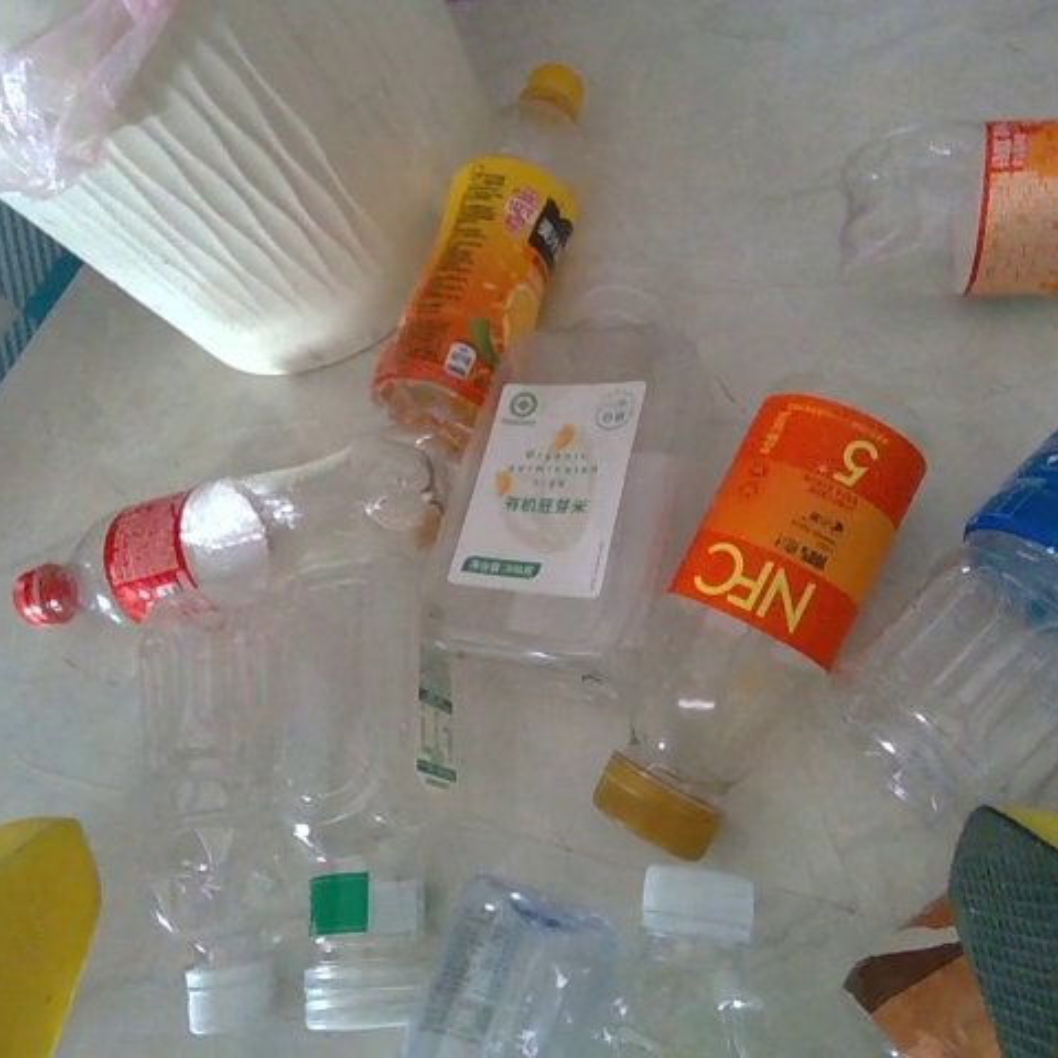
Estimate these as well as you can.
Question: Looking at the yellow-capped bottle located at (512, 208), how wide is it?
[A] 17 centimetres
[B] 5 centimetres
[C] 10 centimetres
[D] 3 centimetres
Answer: B

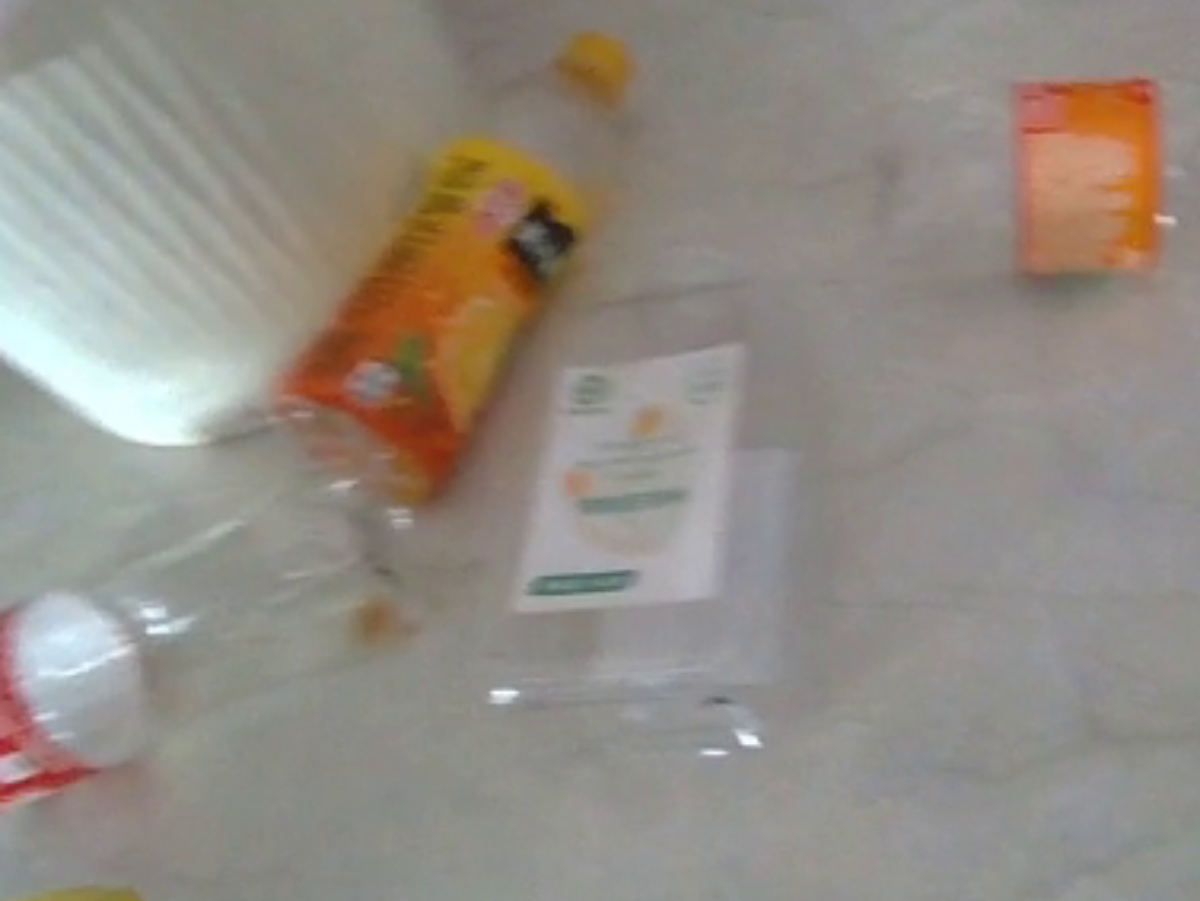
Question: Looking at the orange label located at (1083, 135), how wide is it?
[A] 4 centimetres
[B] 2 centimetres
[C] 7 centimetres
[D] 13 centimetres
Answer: A

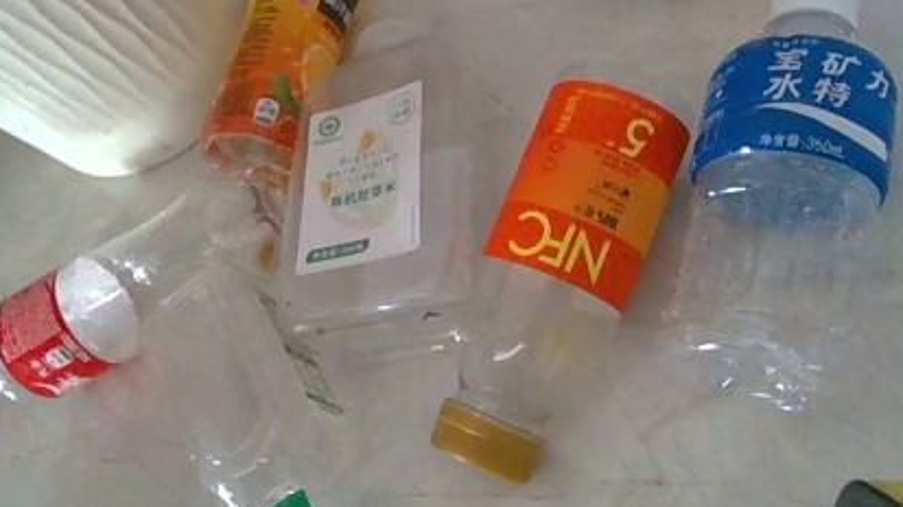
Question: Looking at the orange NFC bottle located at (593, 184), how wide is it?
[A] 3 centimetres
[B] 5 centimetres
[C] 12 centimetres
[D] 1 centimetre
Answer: B

